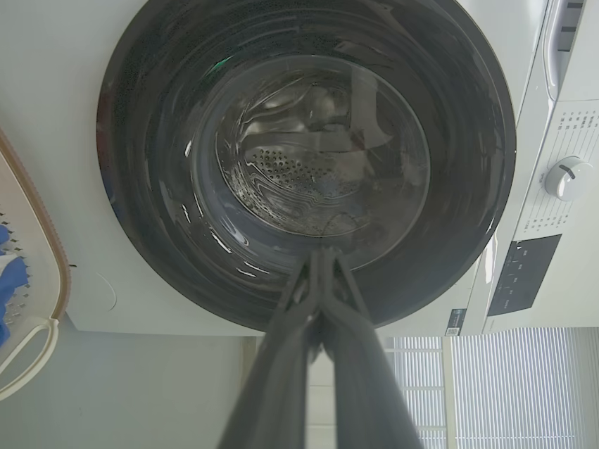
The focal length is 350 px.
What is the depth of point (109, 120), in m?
0.386
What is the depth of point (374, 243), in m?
0.521
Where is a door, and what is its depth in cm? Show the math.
Position in the image: (465, 131)
Edge pixels: (99, 160), (514, 160)
Span in the image = 514 − 99 = 415 px
Physical span ≈ 49.6 cm
Distance = focal length × physical span / span in the image = 350 × 49.6 / 415 = 41.8 cm
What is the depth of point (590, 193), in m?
0.492
